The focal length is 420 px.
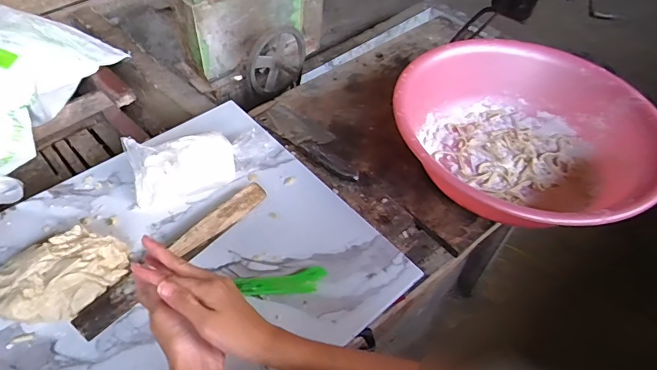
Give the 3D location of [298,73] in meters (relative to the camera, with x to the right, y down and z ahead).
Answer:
(-0.086, -0.314, 1.185)

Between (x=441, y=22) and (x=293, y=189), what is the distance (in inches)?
25.34

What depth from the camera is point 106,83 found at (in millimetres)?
1077

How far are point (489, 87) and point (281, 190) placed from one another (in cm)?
46.9

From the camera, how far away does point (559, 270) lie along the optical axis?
1571 mm

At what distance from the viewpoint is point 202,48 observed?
1069mm

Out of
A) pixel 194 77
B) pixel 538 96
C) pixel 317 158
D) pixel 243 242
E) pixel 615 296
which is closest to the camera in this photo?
pixel 243 242

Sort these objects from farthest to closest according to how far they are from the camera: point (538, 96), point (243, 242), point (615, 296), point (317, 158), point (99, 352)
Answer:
point (615, 296)
point (538, 96)
point (317, 158)
point (243, 242)
point (99, 352)

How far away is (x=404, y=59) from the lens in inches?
38.29

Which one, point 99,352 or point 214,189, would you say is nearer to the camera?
point 99,352

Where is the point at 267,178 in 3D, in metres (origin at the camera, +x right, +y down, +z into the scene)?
(-0.104, -0.011, 0.711)

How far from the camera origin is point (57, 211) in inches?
25.56

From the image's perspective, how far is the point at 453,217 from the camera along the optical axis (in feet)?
2.260

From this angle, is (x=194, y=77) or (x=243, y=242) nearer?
(x=243, y=242)

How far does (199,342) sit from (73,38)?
3.555 ft

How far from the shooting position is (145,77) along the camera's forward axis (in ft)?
4.031

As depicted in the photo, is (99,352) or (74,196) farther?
(74,196)

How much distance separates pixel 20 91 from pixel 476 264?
1323 mm

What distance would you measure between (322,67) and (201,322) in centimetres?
180.3

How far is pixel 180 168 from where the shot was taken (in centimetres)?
64.2

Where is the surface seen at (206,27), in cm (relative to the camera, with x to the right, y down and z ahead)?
(-30.1, -39.0, 103.5)

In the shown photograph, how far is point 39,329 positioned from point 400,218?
52.6 cm

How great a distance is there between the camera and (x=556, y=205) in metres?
0.713
